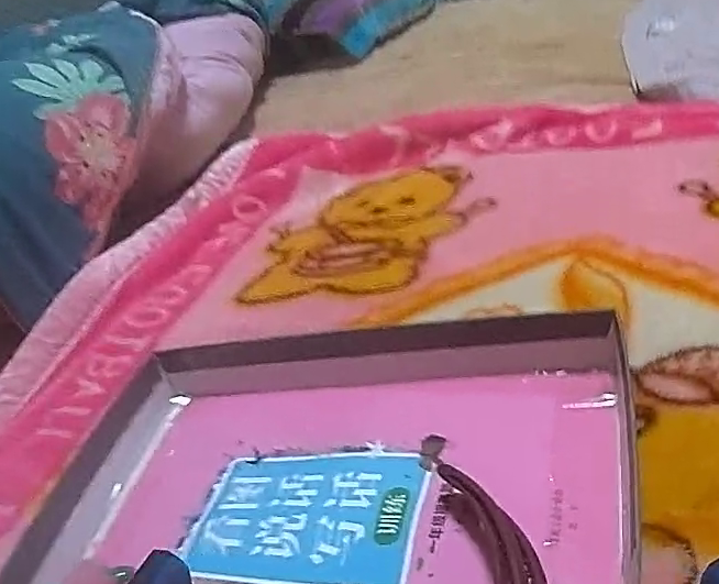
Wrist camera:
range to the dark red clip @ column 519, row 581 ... 0.228 m
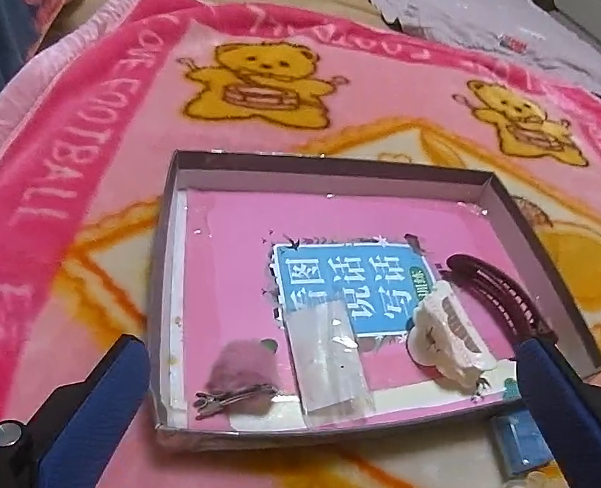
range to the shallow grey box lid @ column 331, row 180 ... 0.390 m
